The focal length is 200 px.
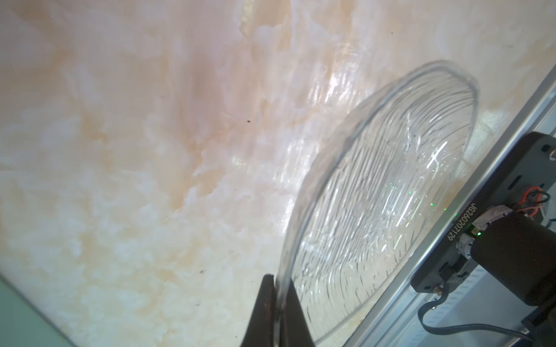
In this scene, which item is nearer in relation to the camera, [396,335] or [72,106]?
[72,106]

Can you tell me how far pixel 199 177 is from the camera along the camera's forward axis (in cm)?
14.7

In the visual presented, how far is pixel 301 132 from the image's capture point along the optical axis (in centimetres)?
14.6

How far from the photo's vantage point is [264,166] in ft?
0.502

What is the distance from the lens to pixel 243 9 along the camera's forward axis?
108 millimetres

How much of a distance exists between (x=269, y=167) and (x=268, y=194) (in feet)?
0.074

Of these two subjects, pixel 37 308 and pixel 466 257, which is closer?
pixel 37 308

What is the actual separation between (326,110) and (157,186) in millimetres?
129

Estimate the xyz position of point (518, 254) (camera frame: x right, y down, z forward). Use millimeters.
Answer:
(203, 64, 175)

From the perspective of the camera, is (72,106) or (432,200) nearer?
(72,106)

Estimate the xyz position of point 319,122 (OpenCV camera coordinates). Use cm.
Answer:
(3.0, -3.4, 14.5)

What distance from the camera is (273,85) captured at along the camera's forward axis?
0.421 feet

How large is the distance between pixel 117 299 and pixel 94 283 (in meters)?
0.026

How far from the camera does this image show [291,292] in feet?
0.260

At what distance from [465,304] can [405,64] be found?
0.377 metres

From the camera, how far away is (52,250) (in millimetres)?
151

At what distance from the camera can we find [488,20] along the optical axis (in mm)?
135
